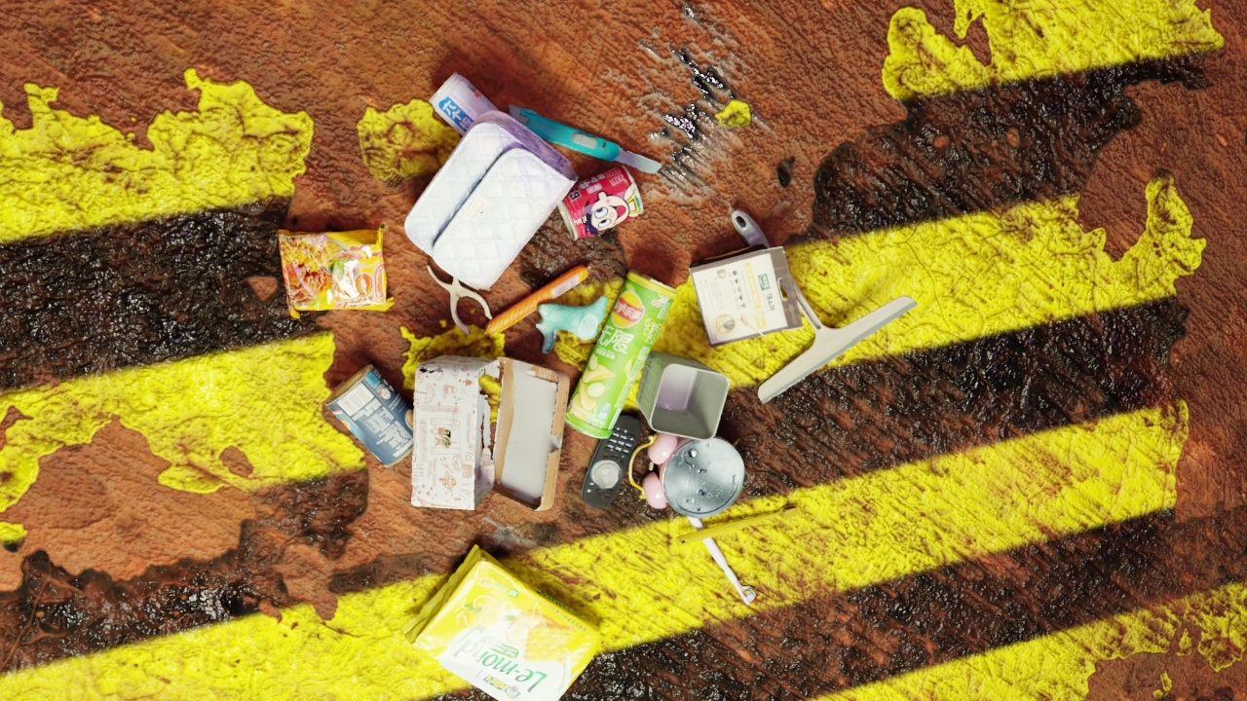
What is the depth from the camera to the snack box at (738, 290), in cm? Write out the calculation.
Opposite edges: (698, 304), (795, 283)
Real size across the line of sight ≈ 13.0 cm
Size in pixels = √((795 − 698)² + (304 − 283)²) = 99 px
Focal length ≈ 890 px
Distance from the camera = focal length × real size / size in pixels = 890 × 13.0 / 99 = 116.9 cm
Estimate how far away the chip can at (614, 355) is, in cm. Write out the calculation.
Opposite edges: (654, 280), (582, 433)
Real size across the line of sight ≈ 22.1 cm
Size in pixels = √((654 − 582)² + (433 − 280)²) = 169 px
Distance from the camera = focal length × real size / size in pixels = 890 × 22.1 / 169 = 116.4 cm
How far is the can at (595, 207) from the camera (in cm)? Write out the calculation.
Opposite edges: (563, 219), (636, 186)
Real size across the line of sight ≈ 10.1 cm
Size in pixels = √((636 − 563)² + (219 − 186)²) = 80 px
Distance from the camera = focal length × real size / size in pixels = 890 × 10.1 / 80 = 112.4 cm
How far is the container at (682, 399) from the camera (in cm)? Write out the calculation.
Opposite edges: (638, 386), (723, 408)
Real size across the line of sight ≈ 11.5 cm
Size in pixels = √((723 − 638)² + (408 − 386)²) = 88 px
Distance from the camera = focal length × real size / size in pixels = 890 × 11.5 / 88 = 116.3 cm
